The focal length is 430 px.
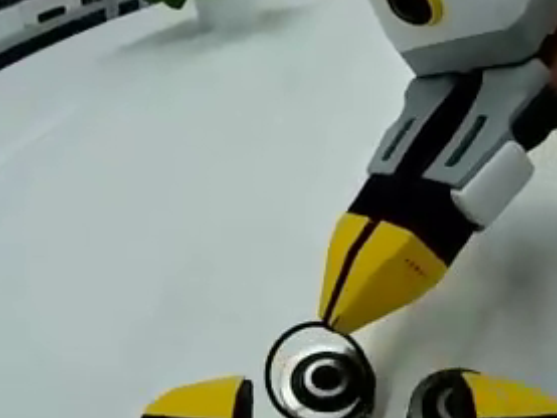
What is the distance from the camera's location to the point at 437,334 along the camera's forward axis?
0.20 m

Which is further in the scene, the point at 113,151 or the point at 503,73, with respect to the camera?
the point at 113,151

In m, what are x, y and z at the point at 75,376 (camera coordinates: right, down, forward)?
(-0.119, 0.093, 0.210)

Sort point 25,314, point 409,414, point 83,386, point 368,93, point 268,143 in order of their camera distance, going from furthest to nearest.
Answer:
point 368,93 > point 268,143 > point 25,314 > point 83,386 > point 409,414

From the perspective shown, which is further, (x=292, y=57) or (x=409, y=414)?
(x=292, y=57)

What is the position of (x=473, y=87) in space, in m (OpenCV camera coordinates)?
(0.086, -0.055, 0.172)

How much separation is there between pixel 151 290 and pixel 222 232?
6.6 cm

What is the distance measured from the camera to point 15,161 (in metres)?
0.45

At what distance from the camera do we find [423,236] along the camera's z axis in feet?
0.48

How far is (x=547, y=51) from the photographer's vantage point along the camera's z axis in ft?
0.49

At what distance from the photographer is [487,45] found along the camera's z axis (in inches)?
5.75

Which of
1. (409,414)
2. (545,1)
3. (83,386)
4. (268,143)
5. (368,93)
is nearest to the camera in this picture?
(545,1)

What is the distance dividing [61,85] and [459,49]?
712 mm

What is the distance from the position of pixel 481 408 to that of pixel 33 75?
0.98 metres

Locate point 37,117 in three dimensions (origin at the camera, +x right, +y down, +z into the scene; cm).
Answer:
(-36.8, -12.7, 55.8)

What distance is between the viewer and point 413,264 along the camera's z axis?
0.15 meters

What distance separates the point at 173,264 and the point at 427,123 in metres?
0.18

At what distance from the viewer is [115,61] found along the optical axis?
739 millimetres

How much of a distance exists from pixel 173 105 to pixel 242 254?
0.972 feet

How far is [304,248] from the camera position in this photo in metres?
0.27

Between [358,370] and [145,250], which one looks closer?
[358,370]

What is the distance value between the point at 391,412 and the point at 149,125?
1.295 ft

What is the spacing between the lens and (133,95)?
0.56 m
